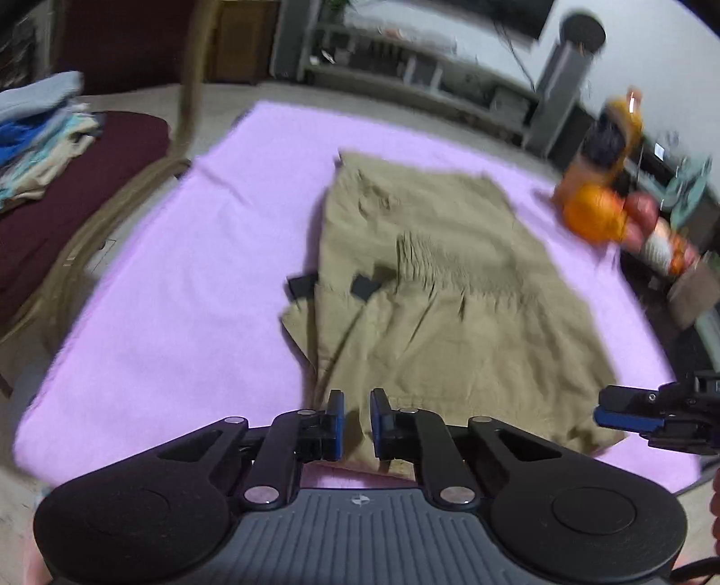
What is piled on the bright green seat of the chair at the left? The seat is dark maroon, not green; folded cloths are on it.
The spot at pixel (151,375) and the spot at pixel (88,262): which one is nearer to the camera? Answer in JSON. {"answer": "spot at pixel (151,375)"}
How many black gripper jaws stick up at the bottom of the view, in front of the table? There are two black gripper jaws.
Tell me the distance between the camera and the purple cloth at (180,270). Answer in metres. Answer in JSON. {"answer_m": 0.231}
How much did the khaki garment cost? The photo doesn't show what the garment cost, so I can't tell.
